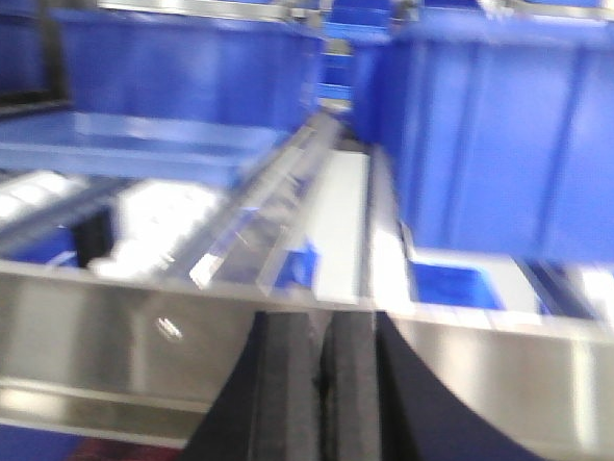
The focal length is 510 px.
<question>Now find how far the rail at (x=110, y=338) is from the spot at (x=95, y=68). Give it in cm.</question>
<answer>about 58.4cm</answer>
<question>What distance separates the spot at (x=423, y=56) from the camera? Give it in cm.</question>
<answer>about 35.4cm</answer>
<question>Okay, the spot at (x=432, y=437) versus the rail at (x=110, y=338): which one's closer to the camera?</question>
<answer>the spot at (x=432, y=437)</answer>
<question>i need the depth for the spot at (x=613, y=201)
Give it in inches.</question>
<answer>about 14.5in</answer>
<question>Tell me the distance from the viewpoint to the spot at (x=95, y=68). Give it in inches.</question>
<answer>about 28.8in</answer>
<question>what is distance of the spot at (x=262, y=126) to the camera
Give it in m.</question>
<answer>about 0.731m</answer>
